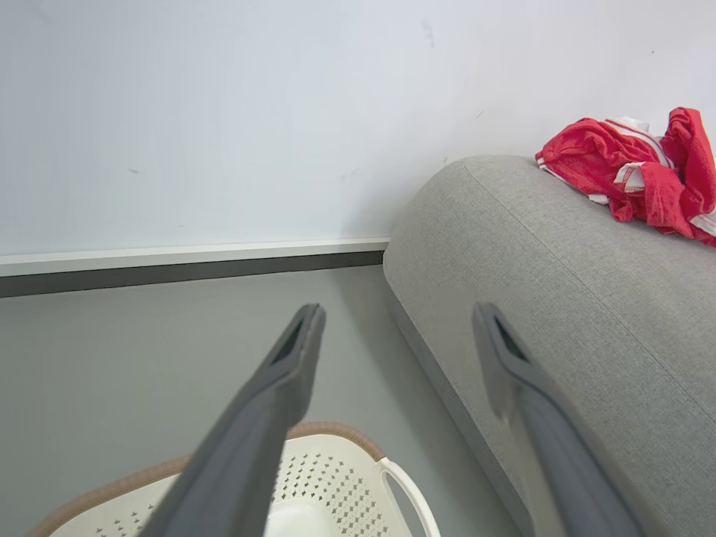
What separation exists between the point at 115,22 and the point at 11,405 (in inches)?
16.31

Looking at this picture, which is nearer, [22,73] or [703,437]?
[703,437]

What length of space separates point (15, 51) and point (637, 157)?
2.135 ft

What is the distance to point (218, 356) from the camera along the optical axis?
20.64 inches

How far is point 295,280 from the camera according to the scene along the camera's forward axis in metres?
0.67

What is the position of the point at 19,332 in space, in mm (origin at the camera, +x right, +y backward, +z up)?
(-418, -470, -79)

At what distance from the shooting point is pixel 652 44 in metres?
0.64

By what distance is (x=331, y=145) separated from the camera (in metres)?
0.54

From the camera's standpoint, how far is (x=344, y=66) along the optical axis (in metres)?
0.46

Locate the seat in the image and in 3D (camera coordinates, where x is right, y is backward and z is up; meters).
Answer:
(582, 297), at (0.221, -0.348, -0.029)

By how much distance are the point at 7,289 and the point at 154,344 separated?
0.19m

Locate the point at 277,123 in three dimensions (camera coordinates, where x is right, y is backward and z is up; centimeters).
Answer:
(-10.5, -48.2, 18.9)

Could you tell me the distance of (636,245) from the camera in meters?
0.39

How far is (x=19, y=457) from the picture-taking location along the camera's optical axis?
38.3 cm

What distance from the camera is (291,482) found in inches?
14.78

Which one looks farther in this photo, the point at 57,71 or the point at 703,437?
the point at 57,71

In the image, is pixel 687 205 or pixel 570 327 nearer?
pixel 570 327
